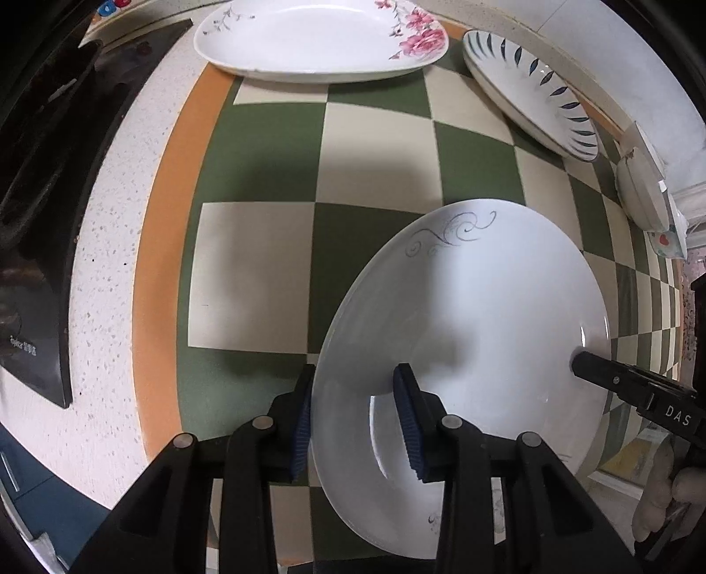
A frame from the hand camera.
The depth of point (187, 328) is 13.6 centimetres.
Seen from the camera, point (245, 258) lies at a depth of 14.4 centimetres.
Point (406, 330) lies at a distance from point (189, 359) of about 12.4 centimetres.
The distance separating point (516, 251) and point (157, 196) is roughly 23.2 centimetres.
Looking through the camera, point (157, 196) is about 13.6 centimetres away.
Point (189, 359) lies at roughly 13.5 centimetres from the camera.
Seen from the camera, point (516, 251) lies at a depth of 13.9 centimetres.
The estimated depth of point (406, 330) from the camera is 13.3 centimetres.
